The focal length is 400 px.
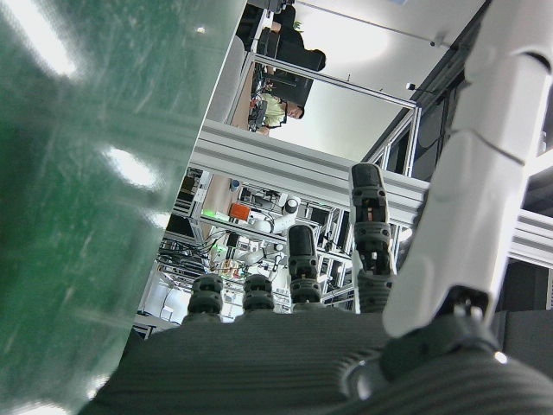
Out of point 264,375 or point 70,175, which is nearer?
point 264,375

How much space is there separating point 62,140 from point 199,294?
0.385 ft

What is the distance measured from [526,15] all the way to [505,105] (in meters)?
0.021

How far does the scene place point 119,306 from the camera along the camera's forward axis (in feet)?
0.710

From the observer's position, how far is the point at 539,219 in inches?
20.99

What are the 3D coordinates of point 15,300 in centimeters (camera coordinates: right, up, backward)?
(-7.0, -2.4, -10.6)

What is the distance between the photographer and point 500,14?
0.084 meters

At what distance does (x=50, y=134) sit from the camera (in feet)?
0.323

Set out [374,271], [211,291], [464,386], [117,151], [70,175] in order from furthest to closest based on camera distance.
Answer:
1. [211,291]
2. [374,271]
3. [117,151]
4. [70,175]
5. [464,386]

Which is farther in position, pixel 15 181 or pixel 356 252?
pixel 356 252

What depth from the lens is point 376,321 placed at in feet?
0.326

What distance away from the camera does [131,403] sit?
0.259ft

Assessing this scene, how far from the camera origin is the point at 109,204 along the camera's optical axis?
0.155 metres

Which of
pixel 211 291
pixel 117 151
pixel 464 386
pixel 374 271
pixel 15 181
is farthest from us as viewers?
pixel 211 291

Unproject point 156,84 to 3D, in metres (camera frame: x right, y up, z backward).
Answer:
(-0.051, 0.053, -0.167)

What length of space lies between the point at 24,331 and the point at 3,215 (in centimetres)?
4.5

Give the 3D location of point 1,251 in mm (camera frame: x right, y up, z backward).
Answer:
(-65, -10, -94)

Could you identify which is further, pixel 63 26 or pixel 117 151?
pixel 117 151

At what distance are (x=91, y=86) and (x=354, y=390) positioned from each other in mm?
102

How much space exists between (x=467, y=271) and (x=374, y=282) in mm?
109

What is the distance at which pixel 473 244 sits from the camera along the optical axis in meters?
0.072

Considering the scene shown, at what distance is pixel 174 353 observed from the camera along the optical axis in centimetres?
8.9
